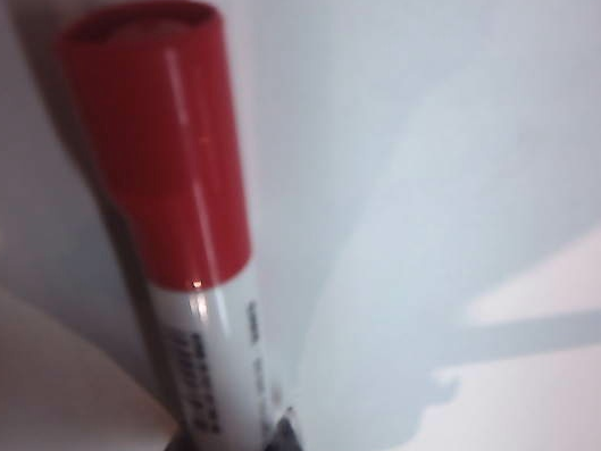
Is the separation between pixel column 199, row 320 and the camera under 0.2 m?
yes
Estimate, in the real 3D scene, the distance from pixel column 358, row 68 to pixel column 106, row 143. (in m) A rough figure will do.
Straight line: 0.03 m.
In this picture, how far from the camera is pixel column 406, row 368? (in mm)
Looks like 109 mm.
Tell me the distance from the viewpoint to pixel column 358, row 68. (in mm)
Depth: 66 mm.
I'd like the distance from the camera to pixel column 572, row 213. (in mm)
91 mm from the camera.
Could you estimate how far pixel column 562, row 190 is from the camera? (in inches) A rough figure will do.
About 3 in from the camera.
